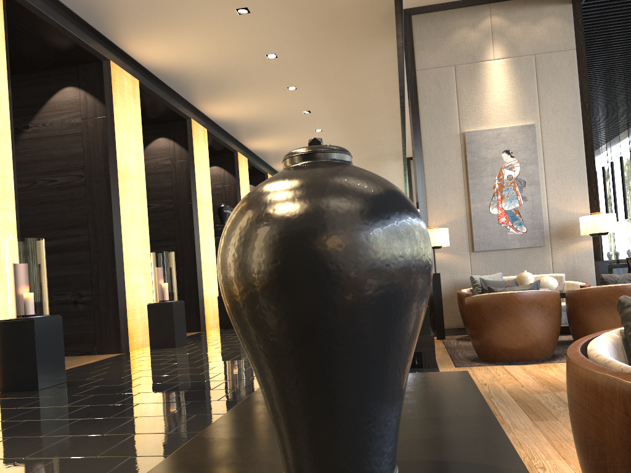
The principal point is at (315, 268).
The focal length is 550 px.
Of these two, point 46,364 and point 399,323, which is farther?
point 46,364

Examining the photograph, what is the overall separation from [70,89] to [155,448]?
662cm

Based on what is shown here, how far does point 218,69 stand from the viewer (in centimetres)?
894

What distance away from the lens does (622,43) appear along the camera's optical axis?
314 inches

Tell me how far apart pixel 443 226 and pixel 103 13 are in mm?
5076

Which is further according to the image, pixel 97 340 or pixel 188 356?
pixel 97 340

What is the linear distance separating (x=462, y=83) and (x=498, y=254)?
7.17ft

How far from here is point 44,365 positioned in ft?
16.4

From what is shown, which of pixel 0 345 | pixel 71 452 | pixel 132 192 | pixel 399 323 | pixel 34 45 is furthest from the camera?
pixel 132 192

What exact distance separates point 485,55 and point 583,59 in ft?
3.78

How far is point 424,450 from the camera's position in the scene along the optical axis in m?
0.87

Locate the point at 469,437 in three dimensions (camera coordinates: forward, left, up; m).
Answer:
(0.92, -0.26, -0.29)

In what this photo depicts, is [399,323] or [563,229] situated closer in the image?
[399,323]

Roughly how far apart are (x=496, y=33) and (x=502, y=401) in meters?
5.22

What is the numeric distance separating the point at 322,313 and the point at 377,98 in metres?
11.0

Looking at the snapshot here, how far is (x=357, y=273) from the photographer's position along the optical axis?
2.14 ft

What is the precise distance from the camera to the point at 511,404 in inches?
126

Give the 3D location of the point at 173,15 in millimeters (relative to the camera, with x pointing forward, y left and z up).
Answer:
(7096, 1848, 3294)

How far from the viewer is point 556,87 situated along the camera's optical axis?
21.8 ft

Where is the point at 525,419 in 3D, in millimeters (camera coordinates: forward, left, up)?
(2870, -1107, -791)

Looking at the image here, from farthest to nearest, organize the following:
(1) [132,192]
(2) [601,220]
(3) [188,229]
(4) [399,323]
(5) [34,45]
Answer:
(3) [188,229], (1) [132,192], (5) [34,45], (2) [601,220], (4) [399,323]

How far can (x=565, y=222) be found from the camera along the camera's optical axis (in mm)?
6615

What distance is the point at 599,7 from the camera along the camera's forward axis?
6.77 metres
